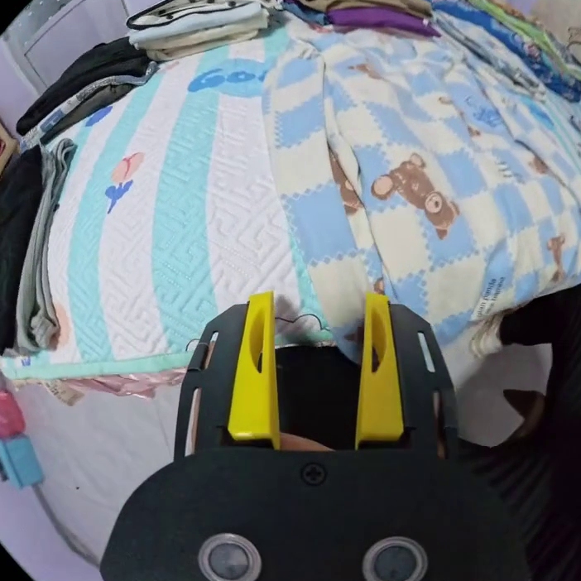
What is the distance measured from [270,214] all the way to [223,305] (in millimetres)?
111

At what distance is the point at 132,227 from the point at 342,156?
276 mm

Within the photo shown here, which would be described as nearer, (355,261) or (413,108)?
(355,261)

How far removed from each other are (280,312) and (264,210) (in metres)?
0.113

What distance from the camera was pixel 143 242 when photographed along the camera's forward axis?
250 mm

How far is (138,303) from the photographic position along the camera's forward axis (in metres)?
0.243

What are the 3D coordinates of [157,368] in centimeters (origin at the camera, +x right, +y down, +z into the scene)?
(-16.2, 9.2, 24.8)

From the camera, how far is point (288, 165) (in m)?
0.261

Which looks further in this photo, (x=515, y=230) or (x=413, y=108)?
(x=413, y=108)

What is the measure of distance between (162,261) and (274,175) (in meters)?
0.163

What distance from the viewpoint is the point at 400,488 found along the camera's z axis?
1.53 inches

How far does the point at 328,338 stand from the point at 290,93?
1.234 feet

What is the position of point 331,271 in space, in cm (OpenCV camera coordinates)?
(4.2, -1.9, 23.6)

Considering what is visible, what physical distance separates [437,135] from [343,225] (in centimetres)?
24.6

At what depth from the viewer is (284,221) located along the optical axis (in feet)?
0.813

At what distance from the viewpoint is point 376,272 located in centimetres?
23.0

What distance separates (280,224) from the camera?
0.810 feet

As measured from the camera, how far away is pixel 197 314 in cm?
24.4

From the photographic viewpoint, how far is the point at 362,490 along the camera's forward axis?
0.040 meters

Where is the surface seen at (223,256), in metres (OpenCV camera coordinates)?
(-0.073, -0.037, 0.245)
